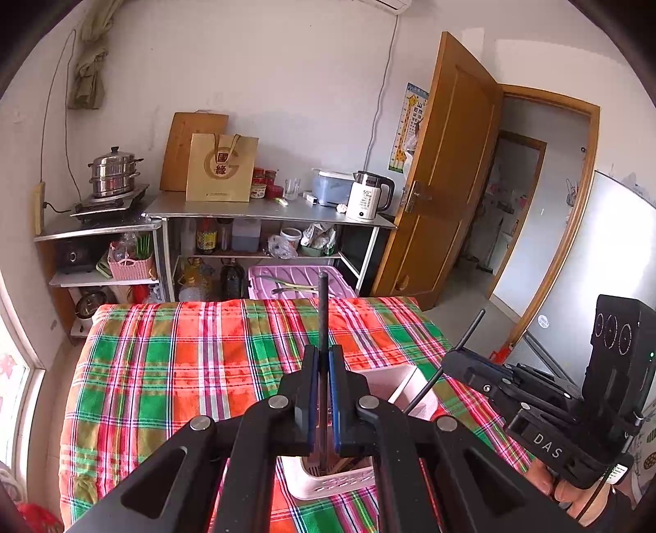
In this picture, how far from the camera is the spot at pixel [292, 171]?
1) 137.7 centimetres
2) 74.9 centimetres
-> 1
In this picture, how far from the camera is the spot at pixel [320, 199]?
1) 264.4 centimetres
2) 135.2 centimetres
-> 2
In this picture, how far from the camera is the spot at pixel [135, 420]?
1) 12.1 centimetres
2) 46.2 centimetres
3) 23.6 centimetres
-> 3
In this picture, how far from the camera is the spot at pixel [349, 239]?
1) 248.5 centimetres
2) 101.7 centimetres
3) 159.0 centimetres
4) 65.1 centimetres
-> 3
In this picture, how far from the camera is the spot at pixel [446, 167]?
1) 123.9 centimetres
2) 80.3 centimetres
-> 1
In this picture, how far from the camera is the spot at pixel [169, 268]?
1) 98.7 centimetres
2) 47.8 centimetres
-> 1
